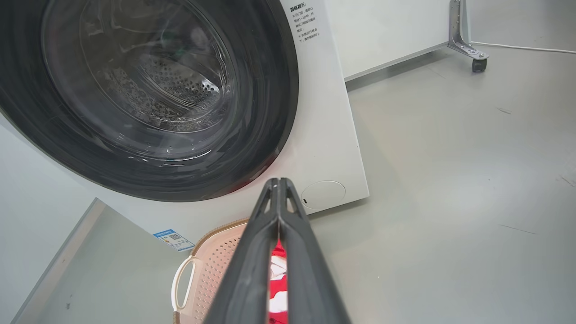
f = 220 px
### Give a pixel on the caster, and its distance along the optical axis in meters. Answer in JSON.
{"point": [478, 65], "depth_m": 0.817}

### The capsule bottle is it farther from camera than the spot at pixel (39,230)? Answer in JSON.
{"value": null}

### Judging from the image, how far is the basket at (215,265) from the spot at pixel (138,101) in meters? Answer in JSON.
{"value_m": 0.400}

### How far is the spot at pixel (105,181) located from the spot at pixel (383,83) in meters? Answer in JSON.
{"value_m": 1.119}

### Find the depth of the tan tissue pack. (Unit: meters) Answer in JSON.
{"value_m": null}

